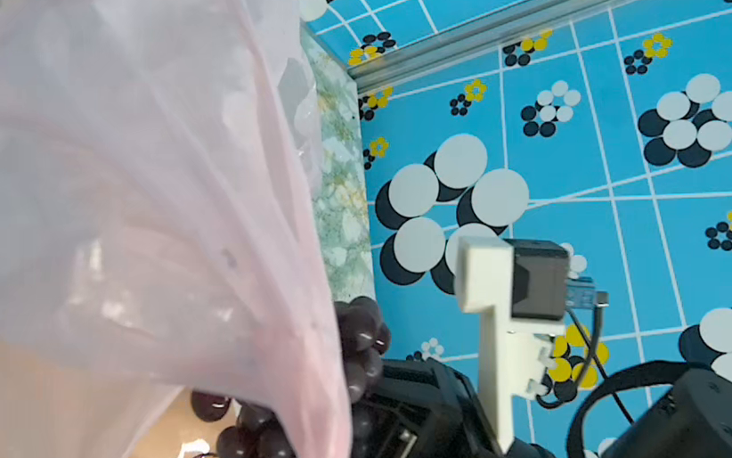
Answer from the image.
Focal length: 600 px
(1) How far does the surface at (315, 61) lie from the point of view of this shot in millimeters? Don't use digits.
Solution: Seven hundred ninety-eight millimetres
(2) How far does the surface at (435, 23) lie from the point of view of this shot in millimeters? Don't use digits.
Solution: Eight hundred eighty millimetres
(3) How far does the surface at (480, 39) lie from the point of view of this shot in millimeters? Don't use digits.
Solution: Eight hundred ninety-two millimetres
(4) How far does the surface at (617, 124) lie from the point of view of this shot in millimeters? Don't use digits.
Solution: Eight hundred fifteen millimetres
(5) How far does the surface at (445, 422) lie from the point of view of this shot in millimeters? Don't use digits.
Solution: Two hundred seventy-one millimetres
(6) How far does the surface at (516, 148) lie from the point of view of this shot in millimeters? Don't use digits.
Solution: Eight hundred sixty millimetres
